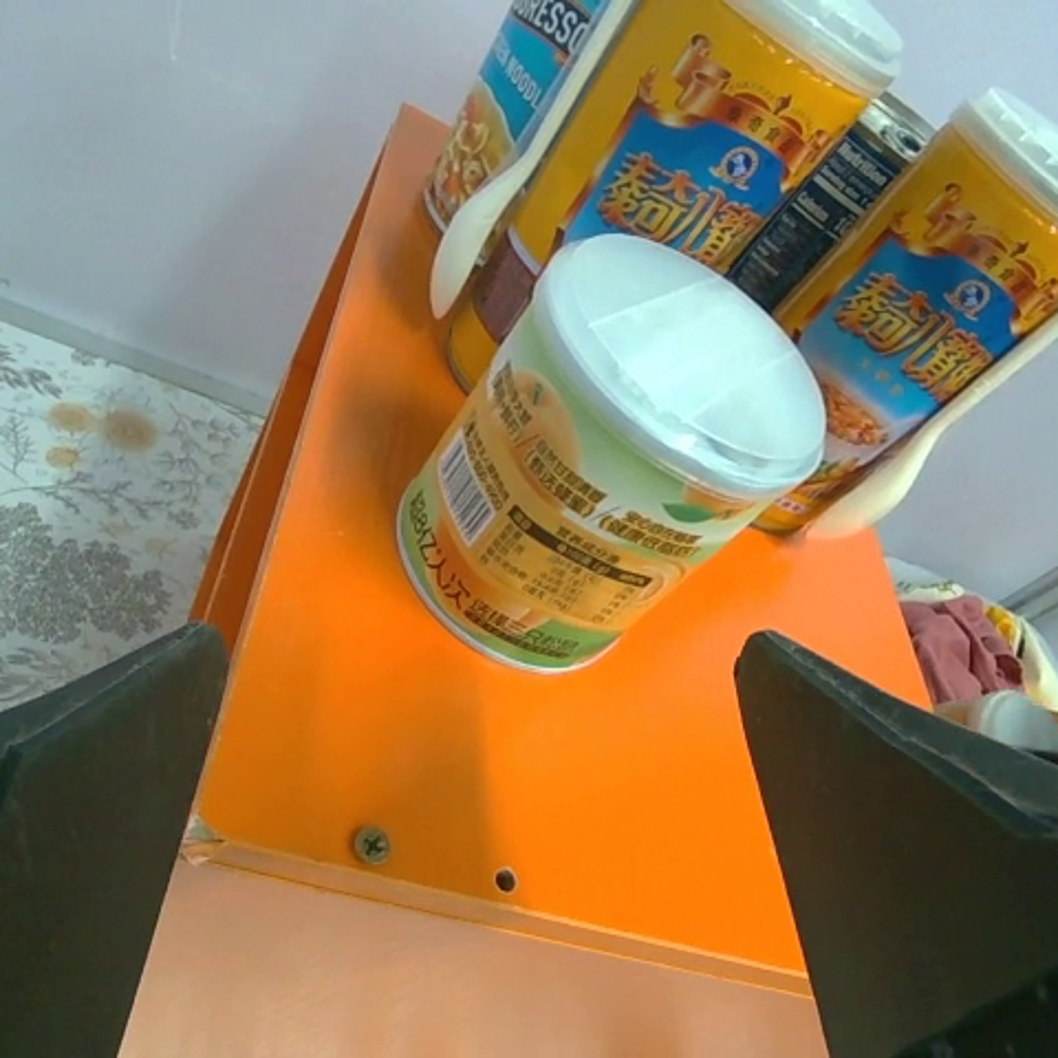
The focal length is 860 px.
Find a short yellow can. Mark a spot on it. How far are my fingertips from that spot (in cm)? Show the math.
Where the fingertips would meet: at (471, 649), depth ≈ 14.9 cm
Short yellow can: at (715, 100), depth ≈ 20.4 cm
Forward = object depth - fingertip depth = 20.4 - 14.9 = 5.5 cm
Right of the fingertips ≈ 5.7 cm
Down from the fingertips ≈ -12.5 cm
Distance = √(forward² + right² + down²) = √(5.5² + 5.7² + (-12.5)²) = 14.8 cm
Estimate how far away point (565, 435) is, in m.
0.177
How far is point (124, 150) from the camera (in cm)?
57.8
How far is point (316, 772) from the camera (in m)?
0.182
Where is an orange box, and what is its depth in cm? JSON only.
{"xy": [598, 781], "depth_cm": 21.7}
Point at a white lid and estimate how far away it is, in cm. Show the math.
Pixel: (675, 358)
Edge pixels: (549, 265), (817, 466)
Apparent span = √((817 - 549)² + (466 - 265)²) = 335 px
Real span ≈ 7.3 cm
Distance = focal length × real span / apparent span = 860 × 7.3 / 335 = 18.7 cm
